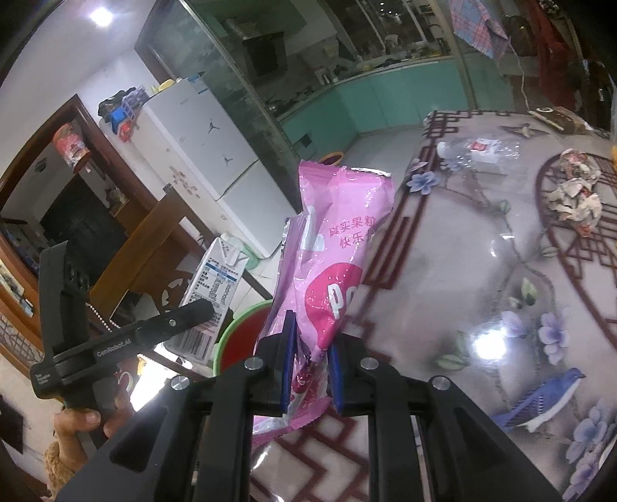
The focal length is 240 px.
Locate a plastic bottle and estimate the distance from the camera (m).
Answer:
(477, 150), 0.267 m

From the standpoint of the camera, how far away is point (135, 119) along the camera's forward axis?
41.31 inches

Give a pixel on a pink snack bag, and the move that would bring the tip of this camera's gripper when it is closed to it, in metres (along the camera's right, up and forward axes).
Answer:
(334,271), offset (0.009, 0.032, -0.037)

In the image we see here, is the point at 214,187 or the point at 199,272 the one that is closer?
the point at 199,272

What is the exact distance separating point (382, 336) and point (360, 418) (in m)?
0.087

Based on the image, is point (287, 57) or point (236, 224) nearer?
point (236, 224)

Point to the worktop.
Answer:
(455, 247)

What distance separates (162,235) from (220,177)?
1.031 meters

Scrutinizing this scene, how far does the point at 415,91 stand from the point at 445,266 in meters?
2.536

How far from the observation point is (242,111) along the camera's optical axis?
1.435 metres

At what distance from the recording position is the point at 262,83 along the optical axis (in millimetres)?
2060

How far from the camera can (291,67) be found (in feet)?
7.541

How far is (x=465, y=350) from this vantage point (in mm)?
175

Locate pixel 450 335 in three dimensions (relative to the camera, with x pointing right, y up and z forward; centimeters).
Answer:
(13.7, -7.3, 19.2)

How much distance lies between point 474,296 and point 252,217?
1609 millimetres

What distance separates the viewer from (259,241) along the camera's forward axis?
1.734 metres

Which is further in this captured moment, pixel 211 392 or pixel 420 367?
pixel 420 367

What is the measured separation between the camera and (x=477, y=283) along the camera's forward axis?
0.680 feet

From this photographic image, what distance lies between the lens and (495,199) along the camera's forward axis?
25.5cm

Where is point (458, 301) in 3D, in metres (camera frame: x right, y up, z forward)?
(0.155, -0.042, 0.209)
